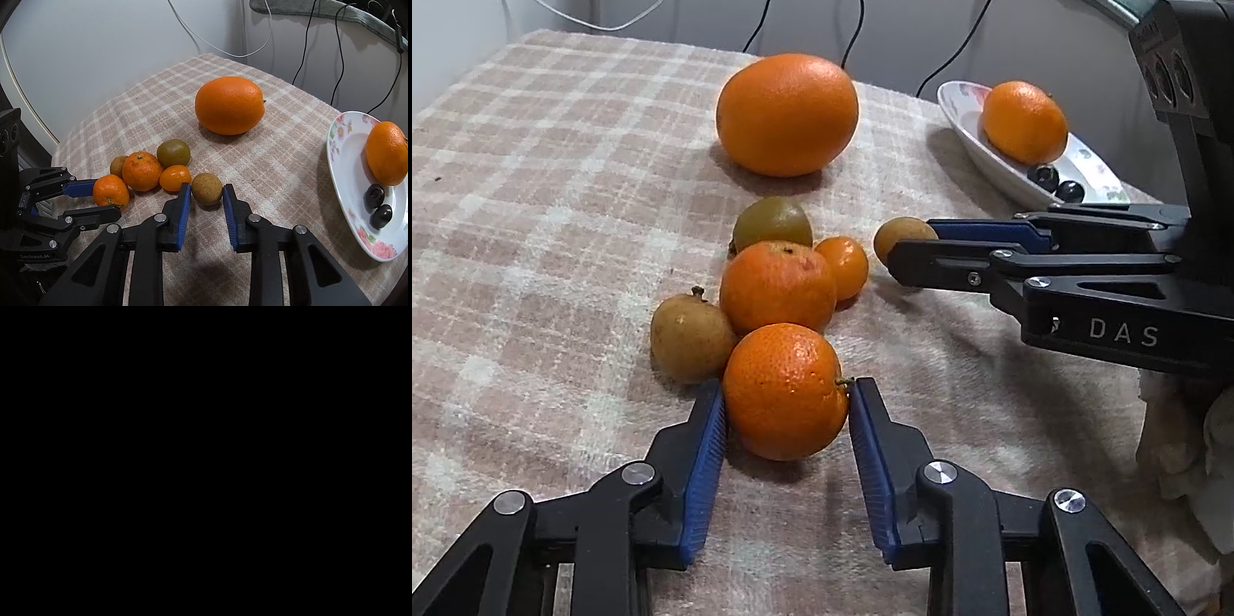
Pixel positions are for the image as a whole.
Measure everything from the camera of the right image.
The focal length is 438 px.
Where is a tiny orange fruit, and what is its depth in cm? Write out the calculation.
Position in the image: (845, 266)
Edges: (833, 236), (858, 294)
Size in pixels = sqrt((858 - 833)**2 + (294 - 236)**2) = 63 px
Real size ~ 2.5 cm
Distance from the camera = focal length * real size / size in pixels = 438 * 2.5 / 63 = 17.4 cm
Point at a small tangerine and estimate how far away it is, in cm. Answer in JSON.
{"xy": [785, 391], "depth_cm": 10.3}
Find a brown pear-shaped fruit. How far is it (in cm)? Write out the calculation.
Position in the image: (692, 337)
Edges: (650, 355), (728, 322)
Size in pixels = sqrt((728 - 650)**2 + (355 - 322)**2) = 85 px
Real size ~ 2.6 cm
Distance from the camera = focal length * real size / size in pixels = 438 * 2.6 / 85 = 13.4 cm
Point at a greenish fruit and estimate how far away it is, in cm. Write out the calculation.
Position in the image: (773, 225)
Edges: (733, 228), (809, 220)
Size in pixels = sqrt((809 - 733)**2 + (228 - 220)**2) = 76 px
Real size ~ 3.0 cm
Distance from the camera = focal length * real size / size in pixels = 438 * 3.0 / 76 = 17.3 cm
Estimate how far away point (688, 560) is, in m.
0.065
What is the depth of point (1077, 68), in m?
0.460
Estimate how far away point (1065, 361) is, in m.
0.177
